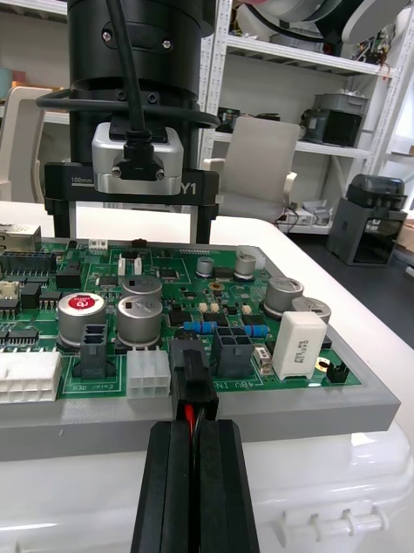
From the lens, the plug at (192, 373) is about 0.109 m away.
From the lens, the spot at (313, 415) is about 0.122 m away.
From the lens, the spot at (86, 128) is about 0.207 m away.
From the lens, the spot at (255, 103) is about 2.848 m away.
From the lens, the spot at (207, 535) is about 0.074 m away.
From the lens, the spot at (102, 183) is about 0.152 m away.
